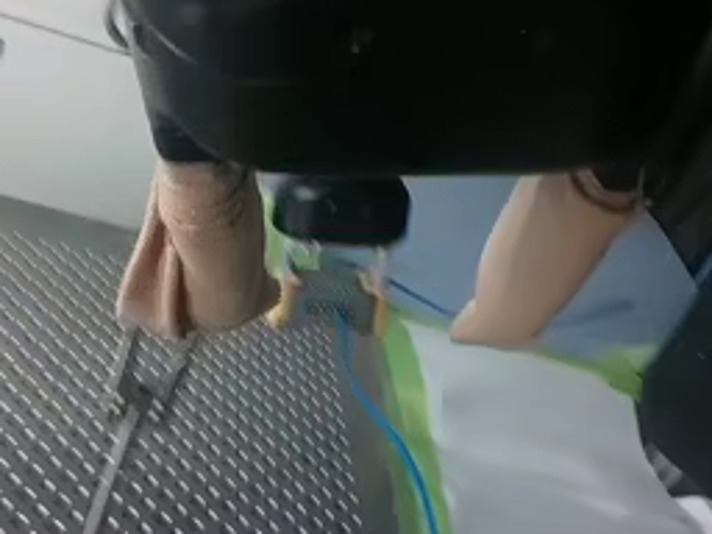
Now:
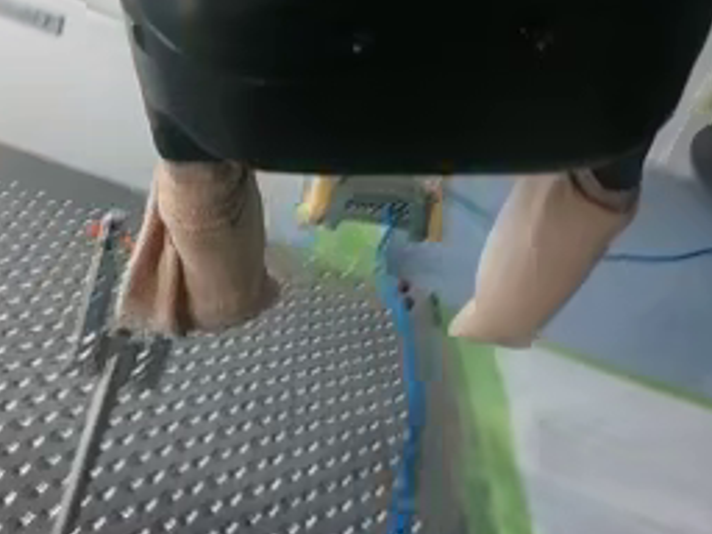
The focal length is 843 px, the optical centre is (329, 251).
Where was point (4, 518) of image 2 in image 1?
[41, 526]
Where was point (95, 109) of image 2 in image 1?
[39, 127]
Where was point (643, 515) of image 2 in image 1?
[531, 469]
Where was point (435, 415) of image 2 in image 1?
[364, 403]
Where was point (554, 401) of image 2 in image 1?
[461, 379]
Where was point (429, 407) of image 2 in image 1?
[359, 397]
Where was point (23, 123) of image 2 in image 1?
out of view
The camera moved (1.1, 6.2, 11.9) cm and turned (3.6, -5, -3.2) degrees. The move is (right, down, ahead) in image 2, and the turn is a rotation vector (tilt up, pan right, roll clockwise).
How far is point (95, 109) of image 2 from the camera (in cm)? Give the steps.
Match in image 1: (39, 127)
Lens distortion: small
With the camera's turn undone = (39, 127) rotated by (-3.6, 5, 3.2) degrees = (127, 170)
Disparity in y = 170 - 109 = 61 px
Pixels from centre = 170 - 251 = -81 px
Depth = (focal length * move down - pixels from centre * move ahead) / disparity = (843 * 6.2 - (-81) * 11.9) / 61 = (5226.6 - (-963.9)) / 61 = 6190.5 / 61 = 101.5 cm
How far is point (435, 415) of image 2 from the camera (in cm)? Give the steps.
Match in image 1: (364, 403)
Lens distortion: small
With the camera's turn undone = (364, 403) rotated by (-3.6, 5, 3.2) degrees = (429, 464)
Disparity in y = 464 - 415 = 49 px
Pixels from centre = 464 - 251 = 213 px
Depth = (focal length * move down - pixels from centre * move ahead) / disparity = (843 * 6.2 - 213 * 11.9) / 49 = (5226.6 - 2534.7) / 49 = 2691.9 / 49 = 54.9 cm
